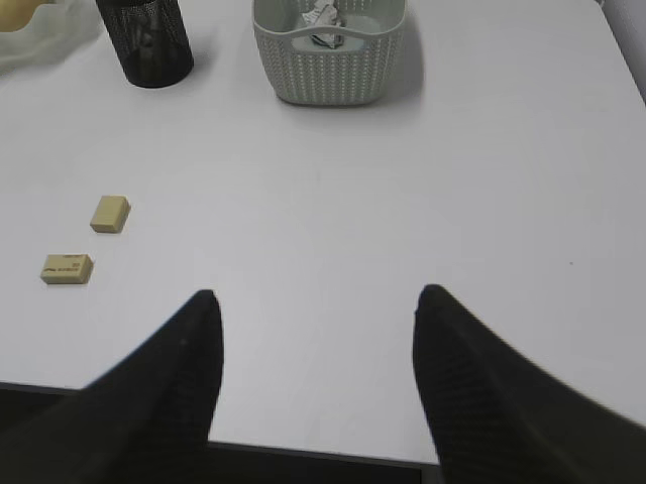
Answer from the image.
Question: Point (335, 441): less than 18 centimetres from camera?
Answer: Nope

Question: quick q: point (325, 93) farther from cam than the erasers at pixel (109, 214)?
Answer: Yep

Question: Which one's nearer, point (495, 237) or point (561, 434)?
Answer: Point (561, 434)

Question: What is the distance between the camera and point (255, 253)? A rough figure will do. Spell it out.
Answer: Forty-one centimetres

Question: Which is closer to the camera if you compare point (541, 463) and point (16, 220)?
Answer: Point (541, 463)

